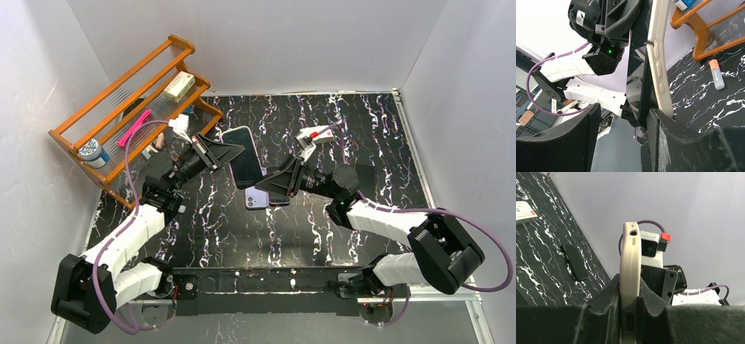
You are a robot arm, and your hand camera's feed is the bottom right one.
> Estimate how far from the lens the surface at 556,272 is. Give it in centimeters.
49 cm
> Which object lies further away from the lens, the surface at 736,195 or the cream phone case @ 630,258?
The surface at 736,195
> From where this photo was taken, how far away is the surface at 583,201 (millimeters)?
776 mm
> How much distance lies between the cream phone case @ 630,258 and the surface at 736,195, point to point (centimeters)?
75 cm
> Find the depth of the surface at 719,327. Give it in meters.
0.03 m
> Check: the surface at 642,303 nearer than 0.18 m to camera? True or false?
True
